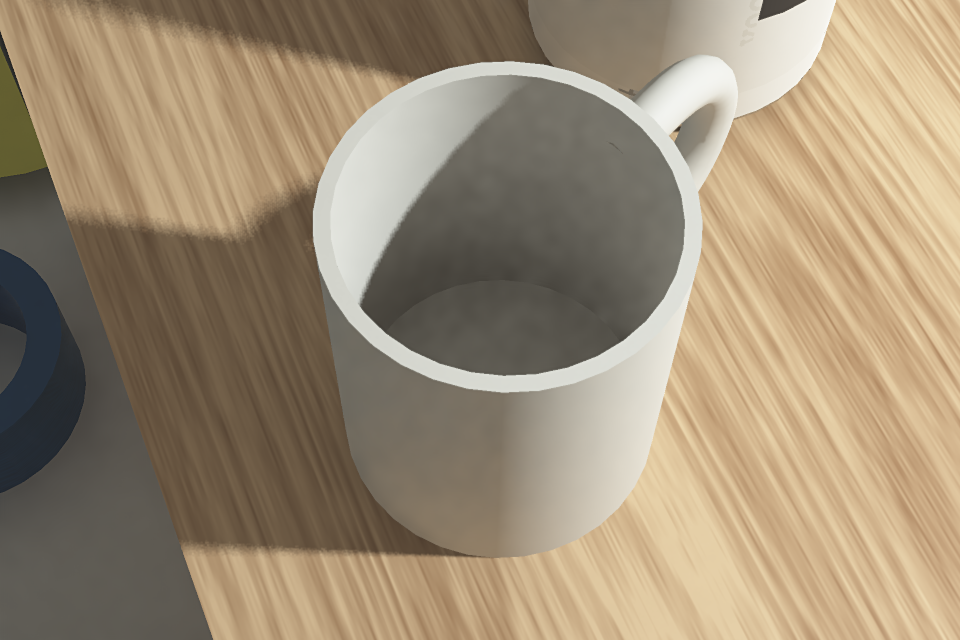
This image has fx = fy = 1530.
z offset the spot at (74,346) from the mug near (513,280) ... 34 centimetres.
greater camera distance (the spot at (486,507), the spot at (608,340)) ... The spot at (608,340).
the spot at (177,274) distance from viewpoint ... 35 centimetres.
